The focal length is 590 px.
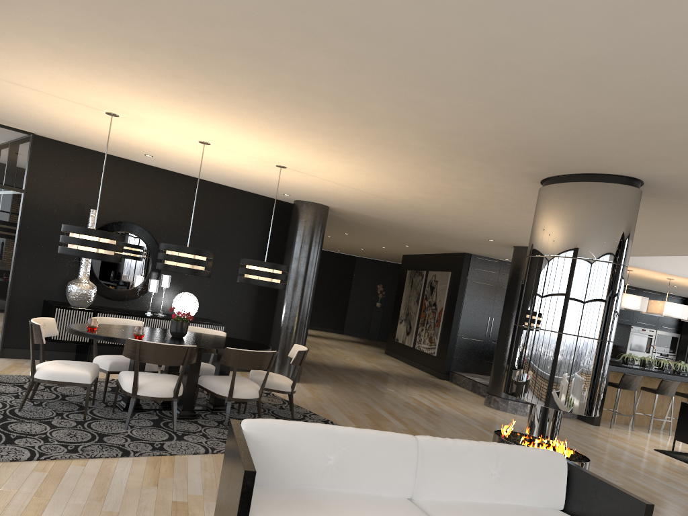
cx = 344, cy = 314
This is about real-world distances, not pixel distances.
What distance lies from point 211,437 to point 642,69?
4.29 m

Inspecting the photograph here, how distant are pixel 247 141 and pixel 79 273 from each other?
3.13 meters

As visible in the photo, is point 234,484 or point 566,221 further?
point 566,221

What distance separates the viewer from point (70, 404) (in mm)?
5614

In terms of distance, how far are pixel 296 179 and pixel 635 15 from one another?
5161 mm

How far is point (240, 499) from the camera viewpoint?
239 centimetres

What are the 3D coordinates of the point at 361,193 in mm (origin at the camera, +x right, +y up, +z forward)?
(211, 1499, 7306)

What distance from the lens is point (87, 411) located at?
17.0 feet

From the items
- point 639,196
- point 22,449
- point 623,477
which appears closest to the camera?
point 22,449

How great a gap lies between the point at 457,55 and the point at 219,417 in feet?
14.3

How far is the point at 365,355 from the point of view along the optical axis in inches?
588

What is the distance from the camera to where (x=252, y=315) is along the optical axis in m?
9.23

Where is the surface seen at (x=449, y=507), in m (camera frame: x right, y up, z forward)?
(0.55, -1.02, 3.12)

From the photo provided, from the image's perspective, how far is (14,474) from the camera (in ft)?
12.5

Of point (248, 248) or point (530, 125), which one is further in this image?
point (248, 248)

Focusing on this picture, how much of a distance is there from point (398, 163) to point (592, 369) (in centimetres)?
241

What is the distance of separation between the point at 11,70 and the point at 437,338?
32.8 feet

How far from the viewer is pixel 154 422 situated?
549 cm

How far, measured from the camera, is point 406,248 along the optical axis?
14077 millimetres

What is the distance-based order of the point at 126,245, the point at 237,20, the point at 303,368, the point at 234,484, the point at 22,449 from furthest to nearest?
the point at 303,368
the point at 126,245
the point at 22,449
the point at 237,20
the point at 234,484

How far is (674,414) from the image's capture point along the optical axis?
11.1 metres

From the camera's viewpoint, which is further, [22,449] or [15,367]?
[15,367]

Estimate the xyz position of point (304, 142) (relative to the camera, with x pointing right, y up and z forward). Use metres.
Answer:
(-0.35, 1.50, 5.17)
